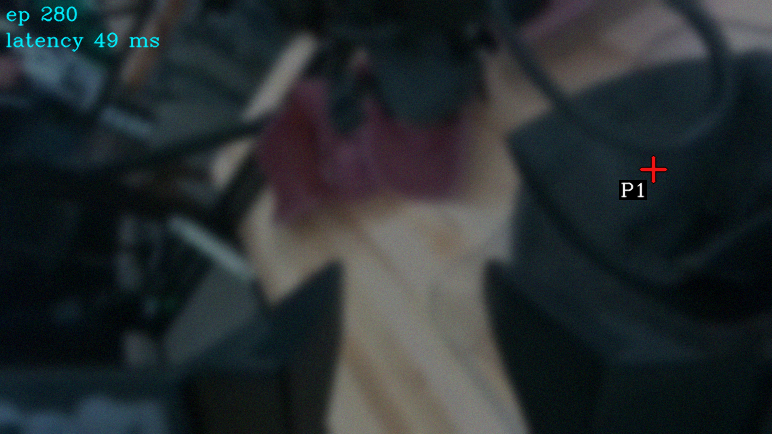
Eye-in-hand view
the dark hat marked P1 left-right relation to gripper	right
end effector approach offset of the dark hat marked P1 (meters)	0.13
